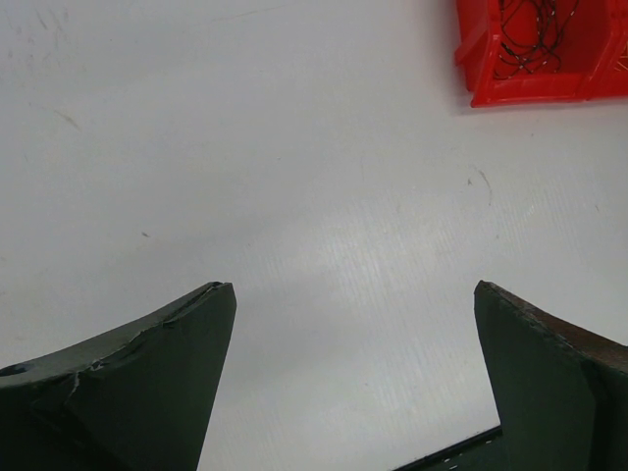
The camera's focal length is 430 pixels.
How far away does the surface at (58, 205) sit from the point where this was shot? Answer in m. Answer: 0.386
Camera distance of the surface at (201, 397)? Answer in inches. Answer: 4.8
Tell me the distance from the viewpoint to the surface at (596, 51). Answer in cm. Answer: 35.9
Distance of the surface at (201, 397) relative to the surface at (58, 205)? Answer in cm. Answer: 33.0
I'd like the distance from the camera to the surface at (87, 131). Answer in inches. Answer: 15.4
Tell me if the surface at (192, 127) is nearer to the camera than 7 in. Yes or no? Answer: no
